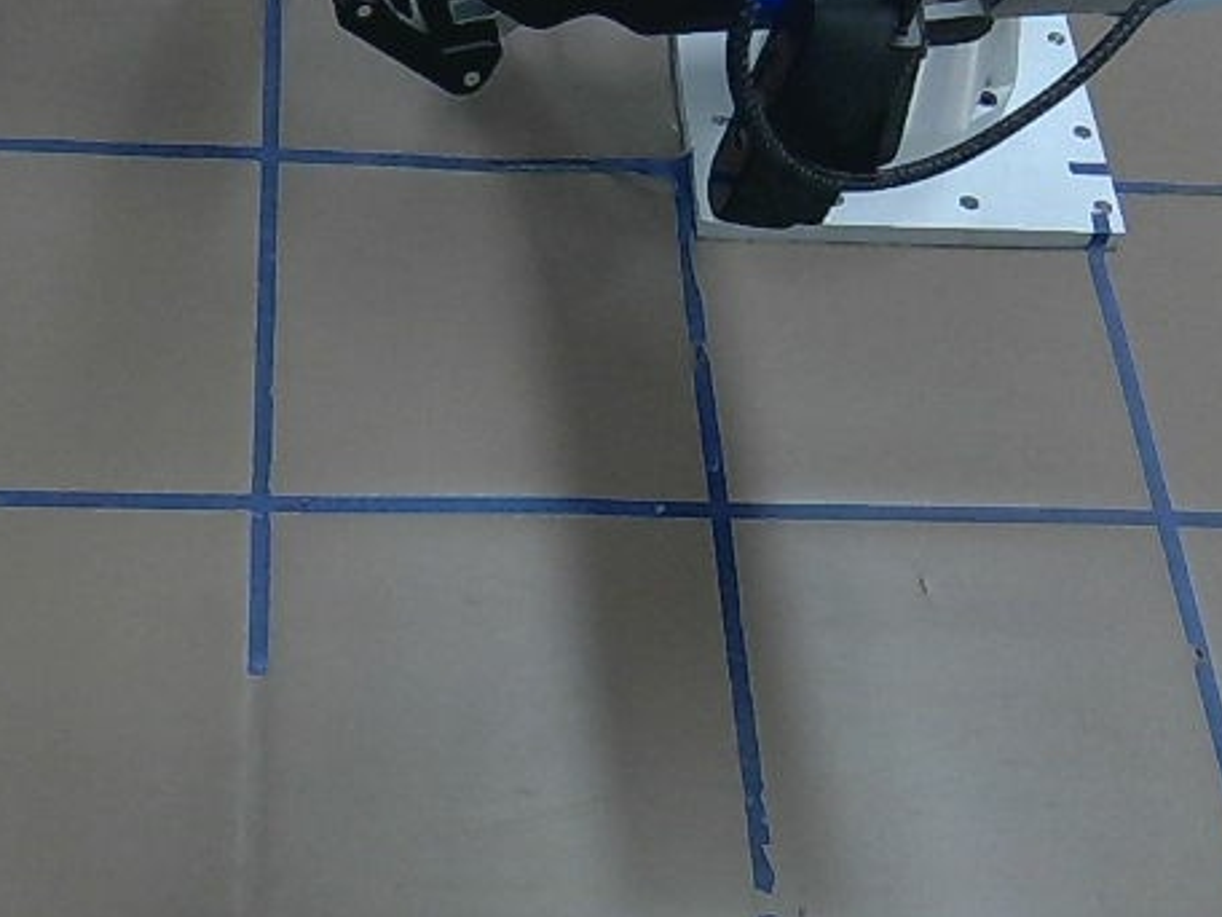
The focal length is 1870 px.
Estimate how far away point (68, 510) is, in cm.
95.8
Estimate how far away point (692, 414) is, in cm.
101.0
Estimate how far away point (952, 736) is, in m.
0.92
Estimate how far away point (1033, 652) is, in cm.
94.7
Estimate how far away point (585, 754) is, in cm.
90.5
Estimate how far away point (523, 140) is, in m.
1.10
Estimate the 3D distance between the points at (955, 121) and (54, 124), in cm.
52.5
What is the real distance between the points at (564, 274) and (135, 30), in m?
0.32
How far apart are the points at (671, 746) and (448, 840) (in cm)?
12.1
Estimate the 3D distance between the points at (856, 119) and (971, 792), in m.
0.49
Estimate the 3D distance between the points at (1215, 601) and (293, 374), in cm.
49.7
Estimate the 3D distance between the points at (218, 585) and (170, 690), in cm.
6.5
